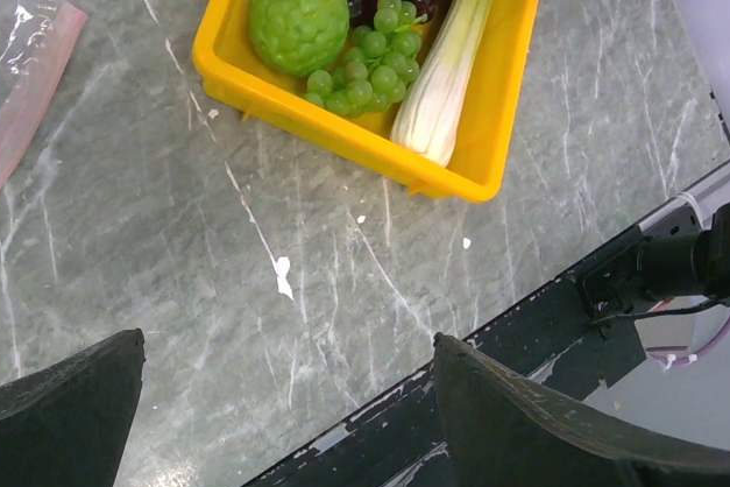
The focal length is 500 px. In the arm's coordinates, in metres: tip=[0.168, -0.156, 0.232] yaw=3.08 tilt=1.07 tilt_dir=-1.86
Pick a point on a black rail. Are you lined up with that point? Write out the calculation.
Black rail: at (514, 338)
Spot straight below the gripper: (178, 346)
Offset right in the image: about 0.301 m
Offset up in the image: about 0.013 m
Image right, in the arm's axes = (cos(yaw), sin(yaw)) = (cos(3.08), sin(3.08)) = (-0.998, 0.062)
Image up, in the arm's axes = (-sin(yaw), cos(yaw)) = (-0.062, -0.998)
Move = offset right * image right + offset up * image up = 0.301 * (-0.998, 0.062) + 0.013 * (-0.062, -0.998) = (-0.301, 0.006) m
Target = tip + move = (0.168, -0.156) + (-0.301, 0.006) = (-0.133, -0.150) m
Distance to move = sqrt((-0.301)^2 + 0.006^2) = 0.301 m
Lined up (within 0.02 m)? 0.301 >= 0.02, so no
